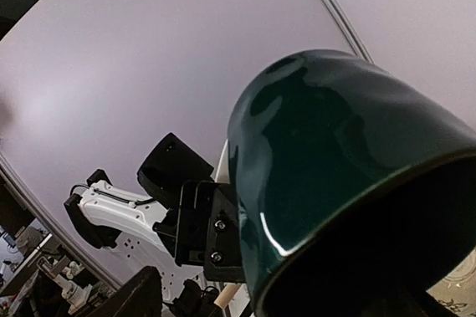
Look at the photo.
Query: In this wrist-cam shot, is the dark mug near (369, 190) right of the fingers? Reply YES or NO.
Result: YES
